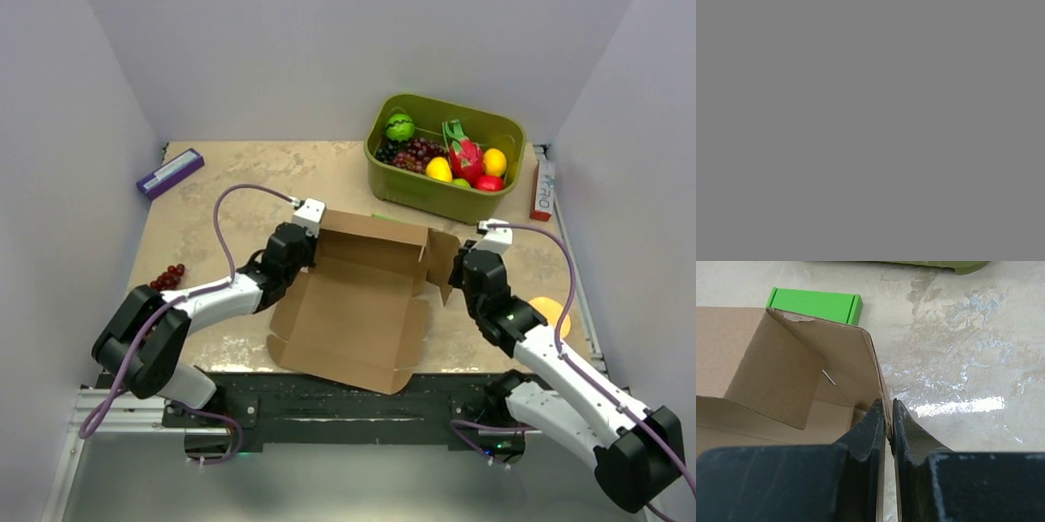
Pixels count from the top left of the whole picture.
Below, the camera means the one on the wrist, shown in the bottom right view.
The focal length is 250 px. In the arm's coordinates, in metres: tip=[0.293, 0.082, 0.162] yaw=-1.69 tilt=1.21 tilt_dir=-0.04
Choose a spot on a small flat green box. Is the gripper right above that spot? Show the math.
Small flat green box: at (814, 305)
Where the gripper would land: (914, 431)
Error right in the picture ≈ -0.125 m
Error up in the picture ≈ 0.162 m
Picture right, in the arm's axes = (cos(yaw), sin(yaw)) = (cos(-1.69), sin(-1.69)) = (-0.119, -0.993)
Picture up, in the arm's axes = (-sin(yaw), cos(yaw)) = (0.993, -0.119)
Move = error right × picture right + error up × picture up = -0.125 × (-0.119, -0.993) + 0.162 × (0.993, -0.119) = (0.176, 0.105) m
Target = tip + move = (0.293, 0.082) + (0.176, 0.105) = (0.469, 0.187) m
Length of the move = √(0.176² + 0.105²) = 0.205 m
Lined up (within 0.02 m)? 0.205 ≥ 0.02, so no
